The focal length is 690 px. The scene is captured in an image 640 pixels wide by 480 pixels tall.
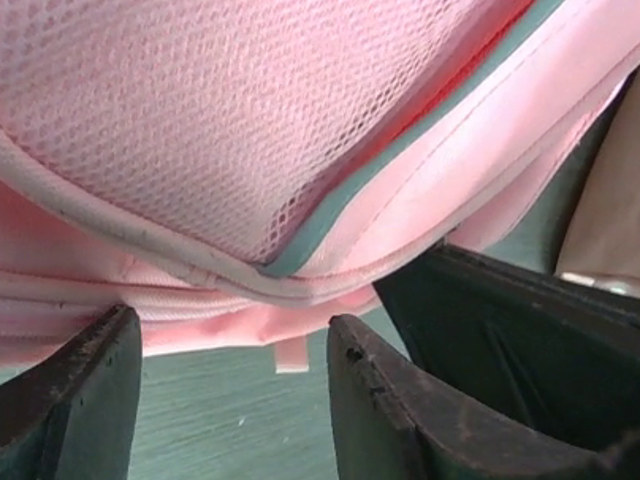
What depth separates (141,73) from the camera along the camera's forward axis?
0.308 ft

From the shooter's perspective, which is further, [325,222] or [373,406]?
[325,222]

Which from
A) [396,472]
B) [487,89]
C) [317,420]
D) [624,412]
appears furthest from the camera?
[317,420]

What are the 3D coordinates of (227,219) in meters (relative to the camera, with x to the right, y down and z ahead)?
(-0.017, -0.004, 0.125)

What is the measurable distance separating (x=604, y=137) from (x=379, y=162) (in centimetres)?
43.0

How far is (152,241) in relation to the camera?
11.5 cm

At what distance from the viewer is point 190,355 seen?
0.274 metres

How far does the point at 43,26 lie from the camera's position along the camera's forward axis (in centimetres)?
8.2

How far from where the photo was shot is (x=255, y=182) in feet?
0.399

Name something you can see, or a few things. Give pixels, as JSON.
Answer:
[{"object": "mesh pocket", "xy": [205, 37]}]

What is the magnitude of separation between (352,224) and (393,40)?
44mm

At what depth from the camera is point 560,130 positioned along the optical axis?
0.581 feet

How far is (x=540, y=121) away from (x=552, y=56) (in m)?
0.020

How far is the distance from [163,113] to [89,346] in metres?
0.044

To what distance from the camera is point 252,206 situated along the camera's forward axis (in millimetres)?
126

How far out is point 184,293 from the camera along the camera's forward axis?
0.154m

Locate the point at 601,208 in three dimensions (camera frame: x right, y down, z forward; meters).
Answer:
(0.198, -0.022, 0.511)

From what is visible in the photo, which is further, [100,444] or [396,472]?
[100,444]
